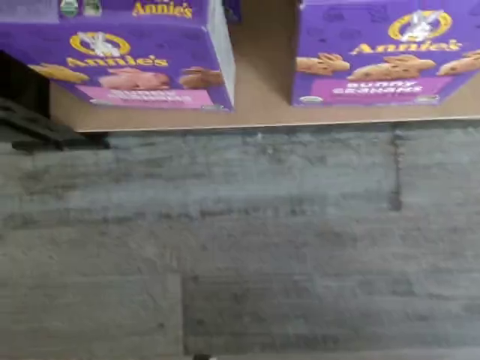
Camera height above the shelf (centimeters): 43.0
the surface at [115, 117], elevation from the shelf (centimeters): 0.0
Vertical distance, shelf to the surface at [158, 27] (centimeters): 19.5
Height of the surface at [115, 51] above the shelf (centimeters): 16.1
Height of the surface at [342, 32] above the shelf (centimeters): 16.6
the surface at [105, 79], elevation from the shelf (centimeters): 10.6
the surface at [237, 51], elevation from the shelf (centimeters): 0.0
